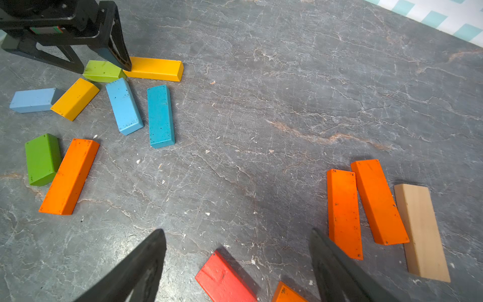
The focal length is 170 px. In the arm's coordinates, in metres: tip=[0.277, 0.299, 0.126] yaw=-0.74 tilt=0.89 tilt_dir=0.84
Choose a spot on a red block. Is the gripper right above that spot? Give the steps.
Red block: pixel (224, 279)
Spot straight below the gripper: (239, 235)
Gap right in the picture ≈ -0.014 m
Gap up in the picture ≈ -0.038 m
Picture right, in the arm's axes = (cos(yaw), sin(yaw)) = (cos(-0.74), sin(-0.74)) = (0.738, -0.674)
Picture up, in the arm's axes = (-sin(yaw), cos(yaw)) = (0.674, 0.738)
Move = gap right · picture right + gap up · picture up = -0.014 · (0.738, -0.674) + (-0.038) · (0.674, 0.738) = (-0.036, -0.019) m
Target = tip + move = (0.277, 0.299) + (-0.036, -0.019) = (0.241, 0.280) m
Length of the move = √((-0.036)² + (-0.019)²) = 0.041 m
Lined up (within 0.02 m)? 0.041 ≥ 0.02, so no
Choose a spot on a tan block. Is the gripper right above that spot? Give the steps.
Tan block: pixel (420, 229)
Spot straight below the gripper: (239, 235)
Gap right in the picture ≈ 0.203 m
Gap up in the picture ≈ 0.008 m
Picture right, in the arm's axes = (cos(yaw), sin(yaw)) = (cos(-0.74), sin(-0.74)) = (0.738, -0.674)
Picture up, in the arm's axes = (-sin(yaw), cos(yaw)) = (0.674, 0.738)
Move = gap right · picture right + gap up · picture up = 0.203 · (0.738, -0.674) + 0.008 · (0.674, 0.738) = (0.155, -0.131) m
Target = tip + move = (0.277, 0.299) + (0.155, -0.131) = (0.432, 0.168) m
Length of the move = √(0.155² + (-0.131)²) = 0.203 m
Lined up (within 0.02 m)? 0.203 ≥ 0.02, so no
